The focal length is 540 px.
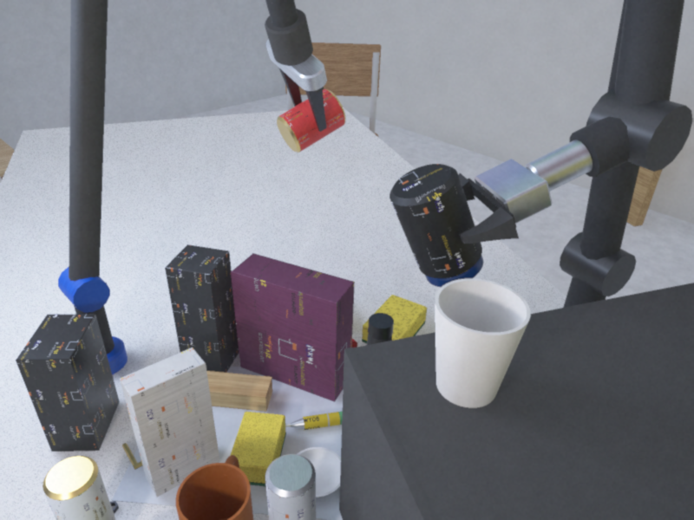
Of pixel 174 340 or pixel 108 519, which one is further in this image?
pixel 174 340

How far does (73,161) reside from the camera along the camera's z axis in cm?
72.3

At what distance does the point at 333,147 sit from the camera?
5.843 ft

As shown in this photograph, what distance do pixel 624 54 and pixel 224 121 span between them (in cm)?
157.8

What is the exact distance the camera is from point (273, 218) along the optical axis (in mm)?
1346

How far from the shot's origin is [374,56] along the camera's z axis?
7.727ft

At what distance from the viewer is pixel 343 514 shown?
65.8cm

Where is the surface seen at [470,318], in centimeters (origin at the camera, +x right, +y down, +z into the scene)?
(11.5, 5.4, 50.2)

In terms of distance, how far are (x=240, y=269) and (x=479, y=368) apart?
448mm

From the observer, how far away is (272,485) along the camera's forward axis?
22.06 inches

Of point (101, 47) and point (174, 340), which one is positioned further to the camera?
point (174, 340)

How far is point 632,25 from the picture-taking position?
24.14 inches

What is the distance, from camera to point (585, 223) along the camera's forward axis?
0.837 metres

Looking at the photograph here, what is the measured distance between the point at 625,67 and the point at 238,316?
2.022 feet

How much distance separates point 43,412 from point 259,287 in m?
0.322

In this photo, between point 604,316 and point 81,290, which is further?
point 81,290

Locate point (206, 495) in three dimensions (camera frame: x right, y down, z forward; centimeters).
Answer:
(-16.4, 27.5, 63.2)

